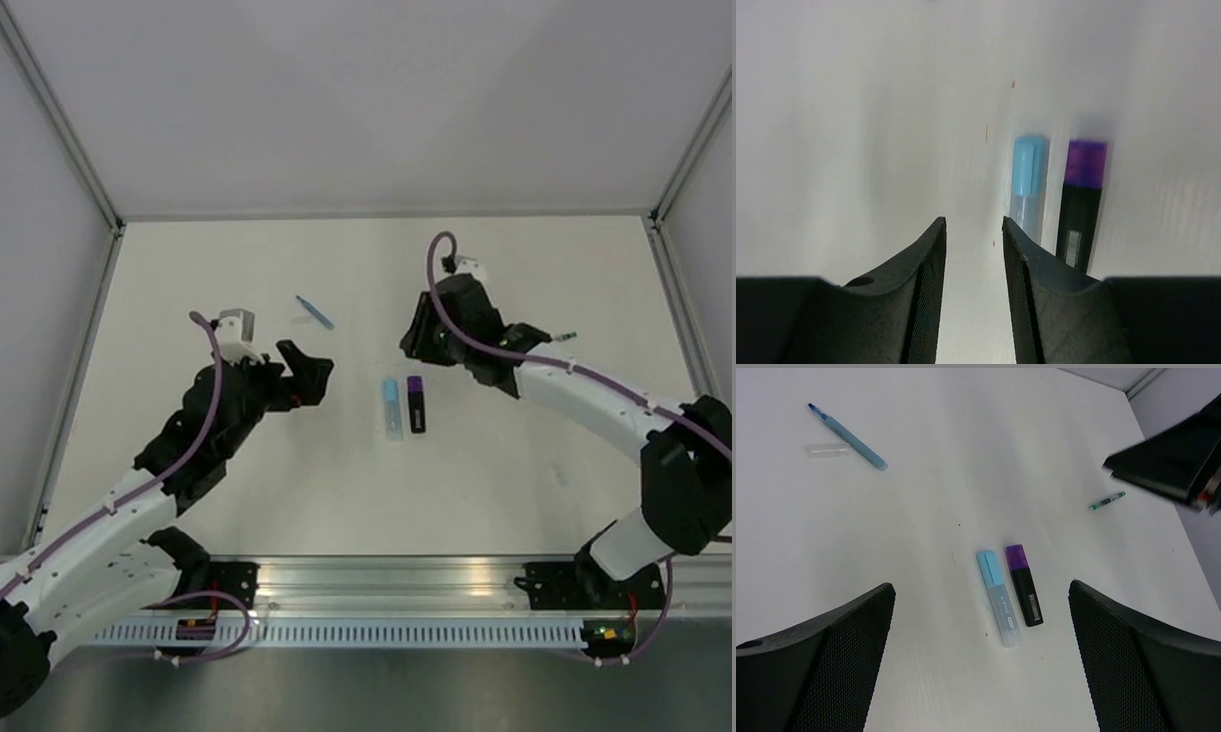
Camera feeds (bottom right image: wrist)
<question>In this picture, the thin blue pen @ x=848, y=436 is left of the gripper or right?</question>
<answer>That's left.</answer>
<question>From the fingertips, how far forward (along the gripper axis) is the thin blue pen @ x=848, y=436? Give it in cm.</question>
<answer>23 cm in the pointing direction.</answer>
